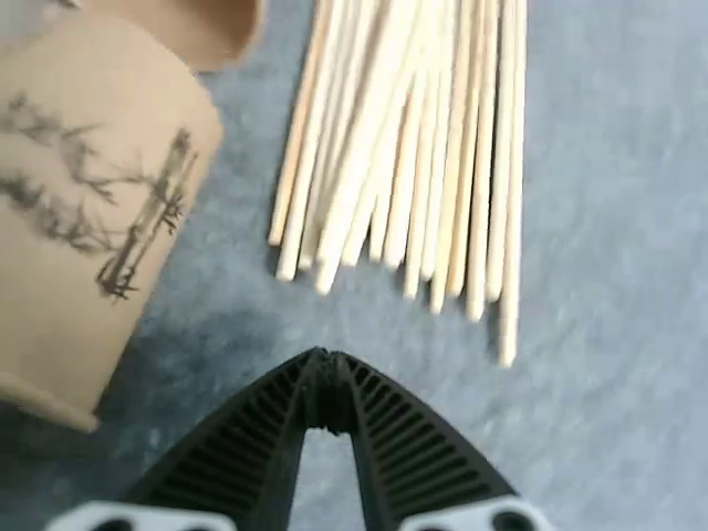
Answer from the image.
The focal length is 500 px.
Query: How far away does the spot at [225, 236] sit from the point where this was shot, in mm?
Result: around 159 mm
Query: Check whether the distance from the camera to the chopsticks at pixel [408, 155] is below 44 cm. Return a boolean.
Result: true
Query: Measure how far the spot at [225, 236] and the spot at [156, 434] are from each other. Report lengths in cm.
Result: around 6.1 cm
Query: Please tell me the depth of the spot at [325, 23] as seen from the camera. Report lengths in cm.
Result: around 19.1 cm
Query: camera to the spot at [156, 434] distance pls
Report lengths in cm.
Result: around 13.6 cm
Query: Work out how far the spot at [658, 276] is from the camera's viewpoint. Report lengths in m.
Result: around 0.197 m
